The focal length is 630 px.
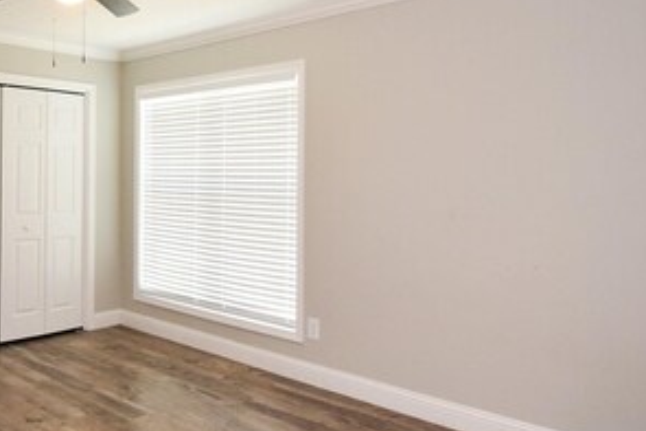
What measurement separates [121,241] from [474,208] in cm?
335

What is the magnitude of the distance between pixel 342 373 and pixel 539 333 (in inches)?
49.9

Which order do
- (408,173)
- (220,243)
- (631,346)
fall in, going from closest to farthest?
(631,346)
(408,173)
(220,243)

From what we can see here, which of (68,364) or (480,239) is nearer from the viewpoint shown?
(480,239)

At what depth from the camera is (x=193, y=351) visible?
4992 mm

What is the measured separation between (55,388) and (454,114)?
3.00 meters

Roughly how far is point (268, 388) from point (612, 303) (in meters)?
2.07

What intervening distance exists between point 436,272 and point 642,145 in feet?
3.96

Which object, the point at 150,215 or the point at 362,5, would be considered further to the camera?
the point at 150,215

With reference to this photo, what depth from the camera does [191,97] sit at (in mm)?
5042

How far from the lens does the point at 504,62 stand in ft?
11.6

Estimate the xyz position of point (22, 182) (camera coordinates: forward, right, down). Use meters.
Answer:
(4.82, -2.48, -0.27)

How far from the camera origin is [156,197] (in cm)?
538

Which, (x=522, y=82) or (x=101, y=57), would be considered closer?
(x=522, y=82)

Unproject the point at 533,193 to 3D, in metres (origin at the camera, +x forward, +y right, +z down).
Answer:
(3.49, 1.03, -0.13)

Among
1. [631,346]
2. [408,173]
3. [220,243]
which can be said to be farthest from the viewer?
[220,243]

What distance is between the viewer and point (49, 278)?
5091mm

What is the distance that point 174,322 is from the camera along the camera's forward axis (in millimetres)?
5256

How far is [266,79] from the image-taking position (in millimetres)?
4524

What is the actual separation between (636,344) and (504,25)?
5.50ft

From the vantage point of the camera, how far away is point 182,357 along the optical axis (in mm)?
4784

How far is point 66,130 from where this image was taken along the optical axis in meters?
5.13

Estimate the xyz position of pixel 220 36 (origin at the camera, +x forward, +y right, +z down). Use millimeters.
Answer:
(4714, -807, -1395)
